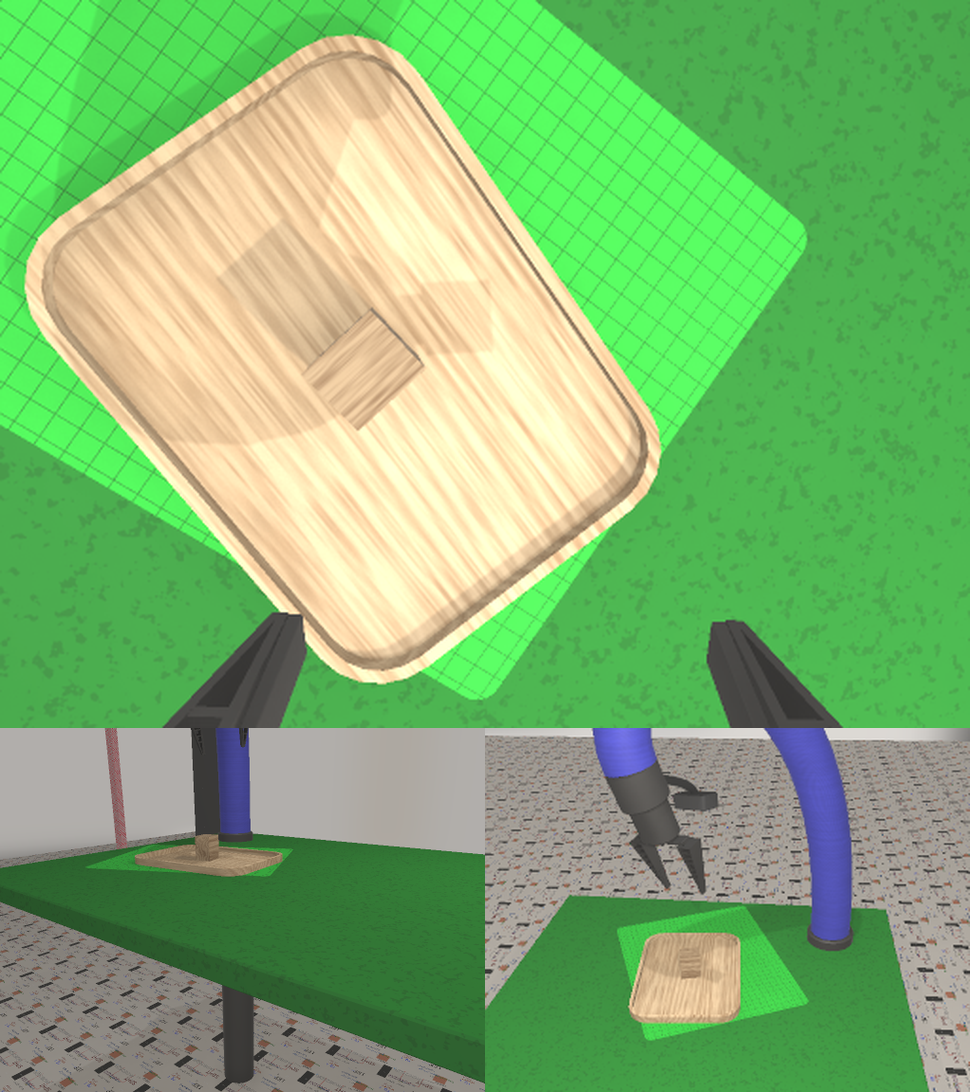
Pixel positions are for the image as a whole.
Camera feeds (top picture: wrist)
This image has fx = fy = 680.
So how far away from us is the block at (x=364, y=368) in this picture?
It's roughly 25.8 cm from the lens.
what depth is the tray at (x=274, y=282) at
It's roughly 29.3 cm from the lens.
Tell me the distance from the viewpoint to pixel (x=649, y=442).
Roughly 31.6 cm from the viewpoint.
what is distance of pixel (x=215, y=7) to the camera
I'd say 28.1 cm.
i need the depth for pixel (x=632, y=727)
Estimated at 34.5 cm.
